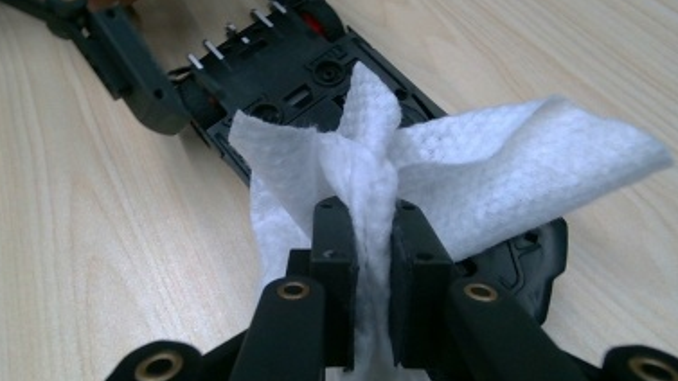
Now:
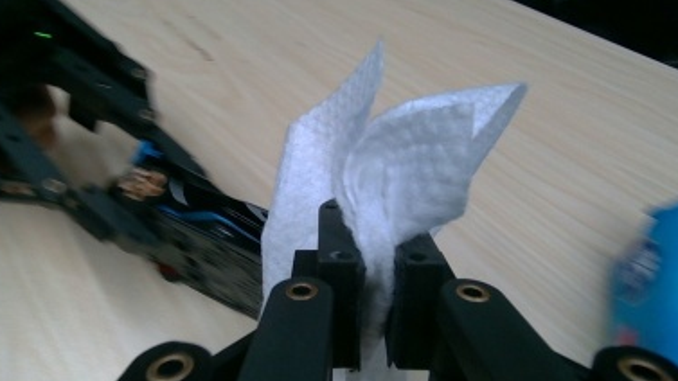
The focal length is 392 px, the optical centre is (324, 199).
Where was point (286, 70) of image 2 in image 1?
out of view
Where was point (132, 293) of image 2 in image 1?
[199, 148]
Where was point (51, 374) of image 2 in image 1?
[109, 221]
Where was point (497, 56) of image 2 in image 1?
out of view
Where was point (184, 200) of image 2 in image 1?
moved
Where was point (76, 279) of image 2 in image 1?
[140, 128]
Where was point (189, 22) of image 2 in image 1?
out of view
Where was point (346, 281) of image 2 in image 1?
on the gripper
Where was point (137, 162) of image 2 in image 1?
moved
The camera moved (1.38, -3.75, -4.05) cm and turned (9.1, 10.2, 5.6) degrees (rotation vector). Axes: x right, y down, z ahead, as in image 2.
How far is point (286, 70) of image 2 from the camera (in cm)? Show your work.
Same point in image 1: out of view, so can't triangulate
Estimated depth ≈ 33.4 cm
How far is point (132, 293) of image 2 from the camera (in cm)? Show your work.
Same point in image 1: (199, 148)
Lens distortion: small
With the camera's turn undone = (199, 148) rotated by (-9.1, -10.2, -5.6) degrees = (116, 226)
Disparity in y = 226 - 293 = -67 px
Pixels from centre = 226 - 199 = 27 px
Depth = (focal length × move down - pixels from centre × move ahead) / disparity = (392 × (-3.75) - 27 × (-4.05)) / (-67) = (-1470 - (-109.35)) / (-67) = -1360.65 / (-67) = 20.3 cm
